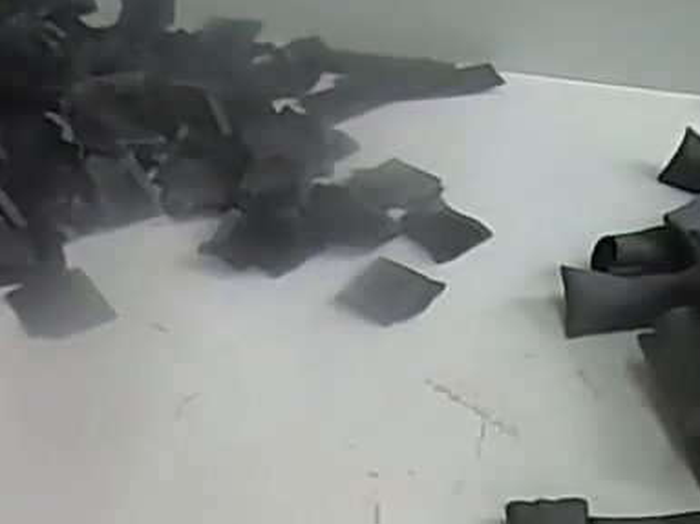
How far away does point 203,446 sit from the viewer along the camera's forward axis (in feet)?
1.765

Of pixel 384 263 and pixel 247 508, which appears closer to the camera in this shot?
pixel 247 508

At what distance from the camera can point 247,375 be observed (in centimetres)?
57.9

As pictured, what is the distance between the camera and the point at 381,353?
593 millimetres

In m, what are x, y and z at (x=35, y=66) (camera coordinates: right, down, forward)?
(-0.235, -0.146, 0.784)

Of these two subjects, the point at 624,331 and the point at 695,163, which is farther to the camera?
the point at 695,163

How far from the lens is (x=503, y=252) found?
666 millimetres

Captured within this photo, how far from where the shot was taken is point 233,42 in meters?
0.885

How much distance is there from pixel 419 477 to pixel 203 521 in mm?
110

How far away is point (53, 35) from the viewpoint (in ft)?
2.643

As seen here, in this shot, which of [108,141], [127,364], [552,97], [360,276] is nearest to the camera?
[127,364]

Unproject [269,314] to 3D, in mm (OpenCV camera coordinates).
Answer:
(-48, 32, 619)

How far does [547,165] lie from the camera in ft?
2.456

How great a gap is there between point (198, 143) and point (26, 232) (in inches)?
5.55

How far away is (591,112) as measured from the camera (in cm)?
80.6

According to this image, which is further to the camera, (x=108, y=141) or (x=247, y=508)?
(x=108, y=141)

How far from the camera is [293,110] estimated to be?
785 mm

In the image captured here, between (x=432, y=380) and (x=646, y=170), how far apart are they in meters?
0.272

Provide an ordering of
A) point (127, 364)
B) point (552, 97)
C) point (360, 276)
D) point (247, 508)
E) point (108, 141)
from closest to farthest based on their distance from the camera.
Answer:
point (247, 508)
point (127, 364)
point (360, 276)
point (108, 141)
point (552, 97)

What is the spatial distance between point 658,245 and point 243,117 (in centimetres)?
31.4

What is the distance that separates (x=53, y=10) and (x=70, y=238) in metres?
0.266

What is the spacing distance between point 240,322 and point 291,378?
0.056 meters

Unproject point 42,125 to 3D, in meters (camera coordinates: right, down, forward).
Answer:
(-0.209, -0.093, 0.711)
